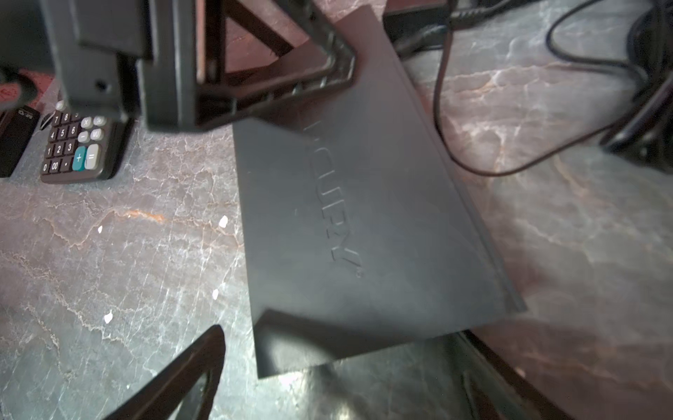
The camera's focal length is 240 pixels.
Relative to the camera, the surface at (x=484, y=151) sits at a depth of 11.6cm.
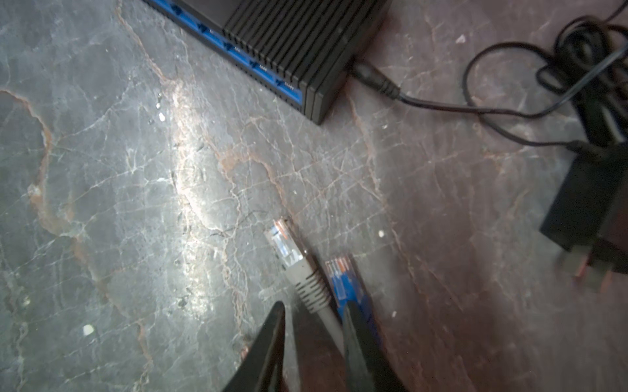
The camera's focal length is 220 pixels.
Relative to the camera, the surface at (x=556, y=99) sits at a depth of 12.7cm.
